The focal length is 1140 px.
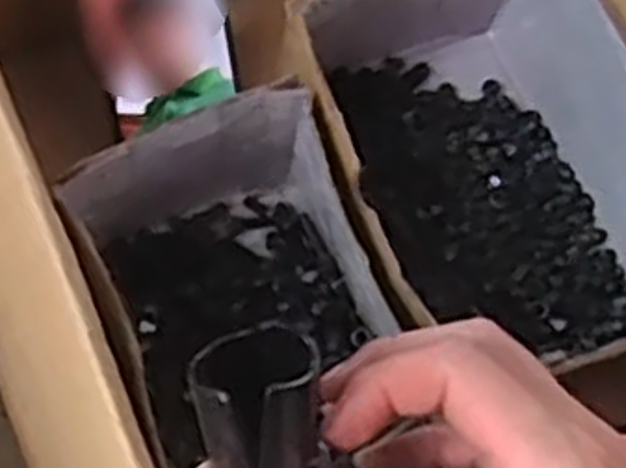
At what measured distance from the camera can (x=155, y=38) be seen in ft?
1.826

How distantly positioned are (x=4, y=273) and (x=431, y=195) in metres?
0.234

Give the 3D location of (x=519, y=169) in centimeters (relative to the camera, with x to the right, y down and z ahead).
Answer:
(10.8, -3.4, 62.3)

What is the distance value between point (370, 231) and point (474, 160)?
0.139 m

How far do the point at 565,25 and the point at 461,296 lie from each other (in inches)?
5.66

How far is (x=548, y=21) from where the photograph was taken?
59.7cm

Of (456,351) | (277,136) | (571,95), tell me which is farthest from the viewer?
(571,95)

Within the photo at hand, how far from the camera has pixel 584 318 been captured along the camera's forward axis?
58.6 centimetres

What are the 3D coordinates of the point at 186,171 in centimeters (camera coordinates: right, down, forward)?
(-6.0, -3.0, 53.8)

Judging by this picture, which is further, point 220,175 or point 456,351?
point 220,175

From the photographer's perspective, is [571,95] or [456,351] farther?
[571,95]

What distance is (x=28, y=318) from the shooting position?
18.67 inches

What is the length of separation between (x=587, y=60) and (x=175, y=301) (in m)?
0.235

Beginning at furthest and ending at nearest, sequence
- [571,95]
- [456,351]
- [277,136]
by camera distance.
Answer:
[571,95], [277,136], [456,351]

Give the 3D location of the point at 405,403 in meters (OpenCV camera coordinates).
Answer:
(0.026, 0.048, 0.330)

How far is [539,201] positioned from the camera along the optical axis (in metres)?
0.621

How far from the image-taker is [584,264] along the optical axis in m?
0.607

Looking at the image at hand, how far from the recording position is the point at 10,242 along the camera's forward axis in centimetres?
46.9

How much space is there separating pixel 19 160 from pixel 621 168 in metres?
0.303

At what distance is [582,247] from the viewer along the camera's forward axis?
612 mm

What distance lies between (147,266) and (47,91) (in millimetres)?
110

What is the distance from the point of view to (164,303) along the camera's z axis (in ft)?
1.896

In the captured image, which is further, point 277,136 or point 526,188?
point 526,188
